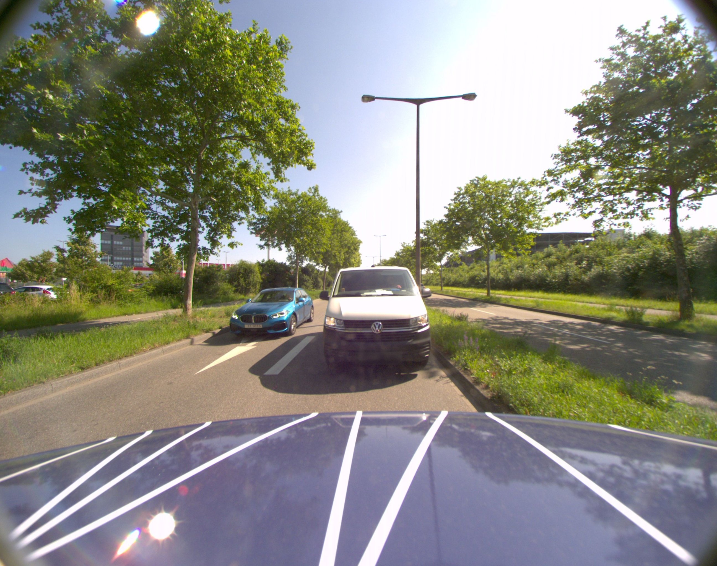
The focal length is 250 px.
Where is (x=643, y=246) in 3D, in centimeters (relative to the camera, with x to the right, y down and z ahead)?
(2697, -376, 2391)

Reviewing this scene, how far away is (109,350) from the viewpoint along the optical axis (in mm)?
5187

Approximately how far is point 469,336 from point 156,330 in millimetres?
8579

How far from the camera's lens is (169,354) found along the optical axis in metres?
6.01

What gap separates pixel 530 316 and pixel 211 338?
1422cm

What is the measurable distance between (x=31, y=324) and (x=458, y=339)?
15.7m

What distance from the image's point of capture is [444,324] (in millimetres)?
8168

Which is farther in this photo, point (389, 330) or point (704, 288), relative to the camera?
point (704, 288)

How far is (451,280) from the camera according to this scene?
2620 inches

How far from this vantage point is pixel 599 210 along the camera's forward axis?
1192 cm

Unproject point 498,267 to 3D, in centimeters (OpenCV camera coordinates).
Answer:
(2823, -363, 5139)

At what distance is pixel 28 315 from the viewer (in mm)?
10192

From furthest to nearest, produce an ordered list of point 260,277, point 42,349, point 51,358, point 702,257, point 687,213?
point 260,277
point 702,257
point 687,213
point 42,349
point 51,358

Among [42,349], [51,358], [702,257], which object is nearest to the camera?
[51,358]

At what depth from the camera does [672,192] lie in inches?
370

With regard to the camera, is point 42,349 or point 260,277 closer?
point 42,349

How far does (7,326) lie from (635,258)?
3901 centimetres

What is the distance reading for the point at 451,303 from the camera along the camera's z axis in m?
20.5

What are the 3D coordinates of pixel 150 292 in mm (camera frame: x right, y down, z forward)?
(-13473, 431, 16234)

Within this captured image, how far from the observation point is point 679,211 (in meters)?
11.0

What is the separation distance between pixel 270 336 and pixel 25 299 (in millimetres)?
17290

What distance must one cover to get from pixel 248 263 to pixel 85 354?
2486cm

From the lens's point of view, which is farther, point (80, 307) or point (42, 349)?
point (80, 307)
